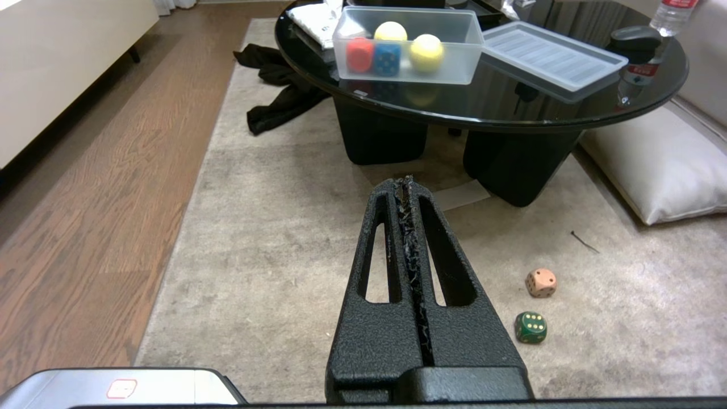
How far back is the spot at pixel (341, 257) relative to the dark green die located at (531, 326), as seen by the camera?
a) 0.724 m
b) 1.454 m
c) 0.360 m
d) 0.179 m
d
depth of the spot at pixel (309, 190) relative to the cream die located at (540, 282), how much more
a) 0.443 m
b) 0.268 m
b
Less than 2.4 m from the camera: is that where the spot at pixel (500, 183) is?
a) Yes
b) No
a
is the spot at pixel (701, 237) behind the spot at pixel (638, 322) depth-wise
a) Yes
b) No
a
